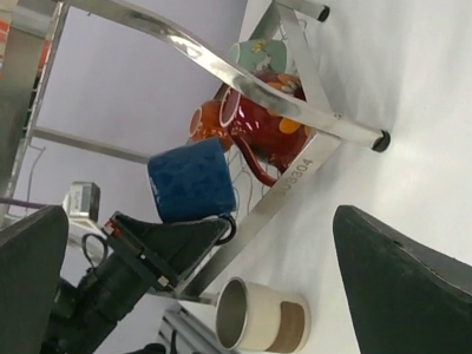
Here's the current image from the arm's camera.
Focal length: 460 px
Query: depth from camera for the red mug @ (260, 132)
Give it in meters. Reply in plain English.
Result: Seen from the camera, the red mug @ (260, 132) lies at a depth of 0.514 m.
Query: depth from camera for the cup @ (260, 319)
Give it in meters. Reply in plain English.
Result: Seen from the camera, the cup @ (260, 319) lies at a depth of 0.478 m.
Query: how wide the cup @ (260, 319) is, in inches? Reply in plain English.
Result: Side to side, the width of the cup @ (260, 319) is about 2.6 in.
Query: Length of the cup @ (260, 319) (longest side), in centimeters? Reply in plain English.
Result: Lengthwise, the cup @ (260, 319) comes in at around 10.6 cm.
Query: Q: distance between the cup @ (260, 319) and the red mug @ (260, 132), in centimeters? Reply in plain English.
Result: A string stretched from the cup @ (260, 319) to the red mug @ (260, 132) would measure 19.8 cm.
